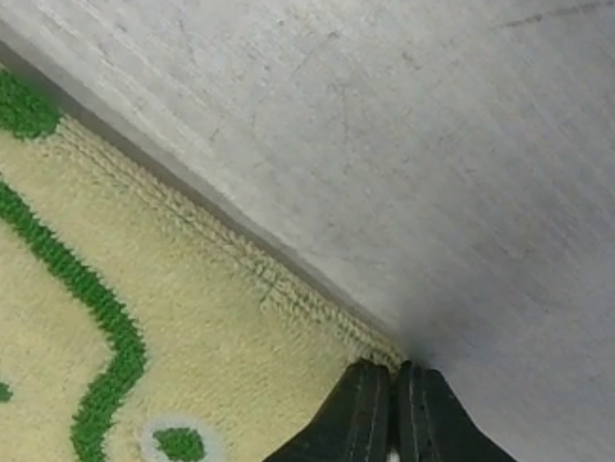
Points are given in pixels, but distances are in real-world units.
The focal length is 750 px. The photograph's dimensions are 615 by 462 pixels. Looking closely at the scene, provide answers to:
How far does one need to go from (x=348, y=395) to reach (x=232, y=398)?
51 millimetres

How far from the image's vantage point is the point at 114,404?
17.0 centimetres

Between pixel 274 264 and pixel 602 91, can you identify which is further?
pixel 274 264

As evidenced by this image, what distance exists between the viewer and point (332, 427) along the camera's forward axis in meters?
0.100

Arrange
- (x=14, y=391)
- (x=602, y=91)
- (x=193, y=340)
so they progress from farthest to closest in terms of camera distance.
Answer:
1. (x=14, y=391)
2. (x=193, y=340)
3. (x=602, y=91)

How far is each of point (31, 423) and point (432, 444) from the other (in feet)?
0.396

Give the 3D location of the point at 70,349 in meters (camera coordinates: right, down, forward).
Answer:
(-0.050, 0.025, 0.163)

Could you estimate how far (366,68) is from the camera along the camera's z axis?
4.51 inches

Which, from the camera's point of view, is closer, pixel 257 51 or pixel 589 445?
pixel 257 51

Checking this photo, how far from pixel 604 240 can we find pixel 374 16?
0.052 m

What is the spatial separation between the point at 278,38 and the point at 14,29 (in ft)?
0.145

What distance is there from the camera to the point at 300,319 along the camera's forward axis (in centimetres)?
14.4

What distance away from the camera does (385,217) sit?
0.128 m

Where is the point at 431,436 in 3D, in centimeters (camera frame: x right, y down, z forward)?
(1.6, 2.7, 9.5)

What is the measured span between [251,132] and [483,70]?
0.040 m

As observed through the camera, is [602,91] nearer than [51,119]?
Yes

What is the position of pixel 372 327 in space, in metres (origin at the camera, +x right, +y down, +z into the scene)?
(0.013, 0.019, 0.143)

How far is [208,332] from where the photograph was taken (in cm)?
15.2

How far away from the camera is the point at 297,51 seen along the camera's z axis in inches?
4.58

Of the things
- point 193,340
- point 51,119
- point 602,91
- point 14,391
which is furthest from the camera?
point 14,391

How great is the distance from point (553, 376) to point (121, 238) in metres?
0.086

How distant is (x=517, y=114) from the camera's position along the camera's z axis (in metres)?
0.112

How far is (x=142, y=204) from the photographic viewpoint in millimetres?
138
